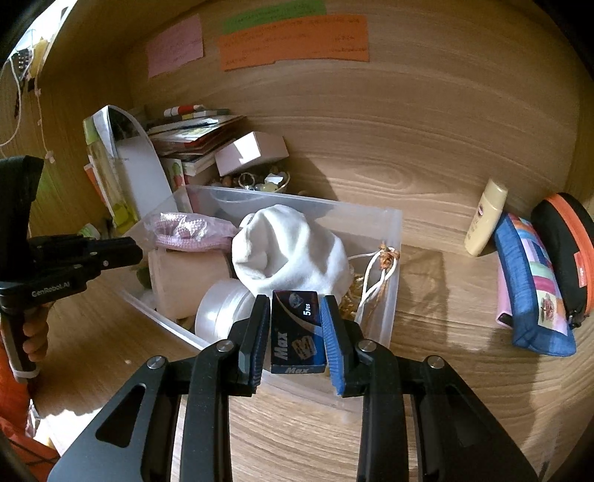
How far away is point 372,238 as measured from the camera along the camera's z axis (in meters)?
0.212

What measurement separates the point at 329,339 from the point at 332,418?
0.097 m

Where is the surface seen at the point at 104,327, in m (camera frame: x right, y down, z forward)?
(-0.227, 0.096, 0.194)

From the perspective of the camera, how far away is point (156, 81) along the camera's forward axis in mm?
289

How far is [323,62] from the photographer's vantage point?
0.689 ft

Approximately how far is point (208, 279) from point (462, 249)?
1.001 feet

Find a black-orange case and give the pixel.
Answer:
(567, 253)

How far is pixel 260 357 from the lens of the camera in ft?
0.262

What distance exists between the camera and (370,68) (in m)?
0.195

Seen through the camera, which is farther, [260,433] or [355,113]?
[355,113]

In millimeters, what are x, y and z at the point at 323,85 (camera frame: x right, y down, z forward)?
(37, -201, 231)

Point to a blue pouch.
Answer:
(531, 281)

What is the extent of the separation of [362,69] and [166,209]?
0.951ft

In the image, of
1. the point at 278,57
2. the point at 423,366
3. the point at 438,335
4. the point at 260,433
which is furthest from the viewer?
the point at 278,57

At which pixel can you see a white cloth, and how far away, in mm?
(289, 253), 145 mm

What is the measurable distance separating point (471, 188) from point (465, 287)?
0.132m

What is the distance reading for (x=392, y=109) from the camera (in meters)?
0.218

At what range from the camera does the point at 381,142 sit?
25.2cm

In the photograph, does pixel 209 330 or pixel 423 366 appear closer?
pixel 423 366

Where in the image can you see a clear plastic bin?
(393, 259)

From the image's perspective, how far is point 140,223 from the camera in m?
0.215

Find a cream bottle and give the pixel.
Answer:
(486, 219)
